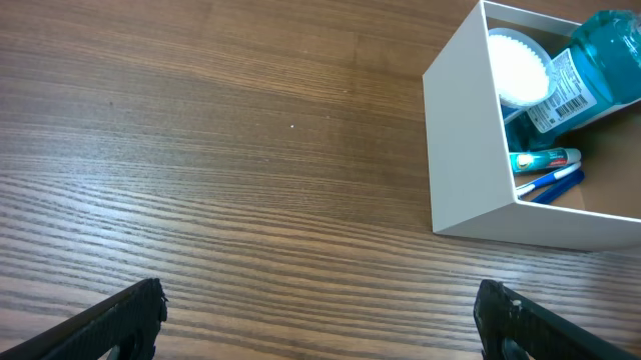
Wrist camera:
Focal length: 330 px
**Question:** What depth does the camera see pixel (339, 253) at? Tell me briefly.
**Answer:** The distance from the camera to pixel (339, 253) is 0.278 m.

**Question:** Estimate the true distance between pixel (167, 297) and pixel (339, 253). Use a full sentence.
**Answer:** Pixel (339, 253) lies at a distance from pixel (167, 297) of about 0.137 m.

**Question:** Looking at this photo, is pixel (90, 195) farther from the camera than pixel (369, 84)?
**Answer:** no

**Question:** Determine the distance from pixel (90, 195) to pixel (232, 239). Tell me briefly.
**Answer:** The distance from pixel (90, 195) to pixel (232, 239) is 0.117 m.

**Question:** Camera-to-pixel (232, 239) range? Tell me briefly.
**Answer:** Judging by eye, pixel (232, 239) is 0.265 m from the camera.

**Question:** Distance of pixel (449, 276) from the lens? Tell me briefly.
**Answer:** Pixel (449, 276) sits 0.291 m from the camera.

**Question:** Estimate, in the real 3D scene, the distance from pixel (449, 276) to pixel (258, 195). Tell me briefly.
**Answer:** The distance of pixel (449, 276) from pixel (258, 195) is about 0.184 m.

